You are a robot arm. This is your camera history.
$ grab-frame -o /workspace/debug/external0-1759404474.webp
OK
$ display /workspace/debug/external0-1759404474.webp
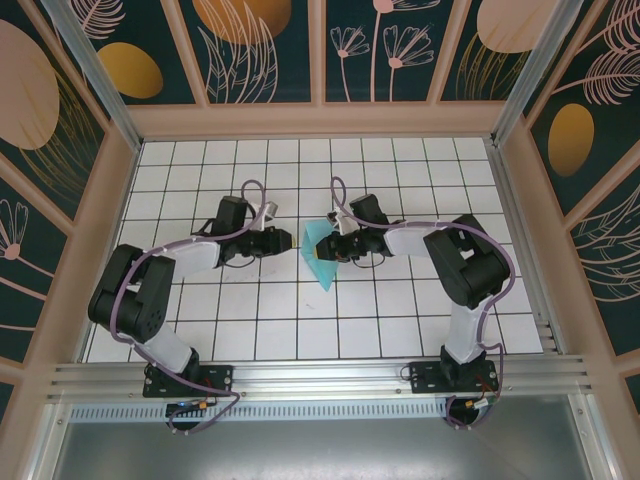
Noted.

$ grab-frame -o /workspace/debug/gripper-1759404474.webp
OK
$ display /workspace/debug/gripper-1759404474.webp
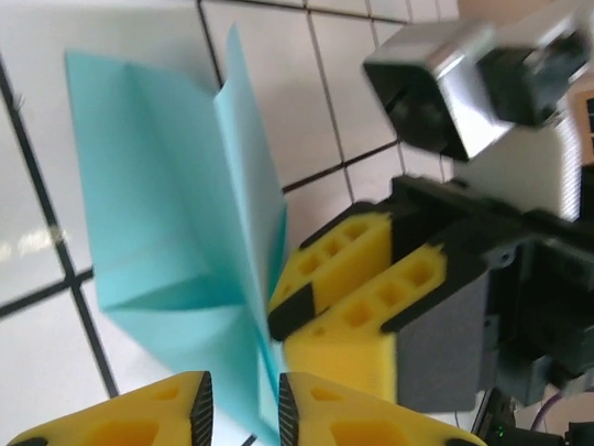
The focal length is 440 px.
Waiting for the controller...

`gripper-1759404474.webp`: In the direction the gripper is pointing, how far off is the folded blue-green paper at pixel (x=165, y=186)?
around 10 centimetres
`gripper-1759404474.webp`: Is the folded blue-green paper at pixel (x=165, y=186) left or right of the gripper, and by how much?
left: 3 centimetres
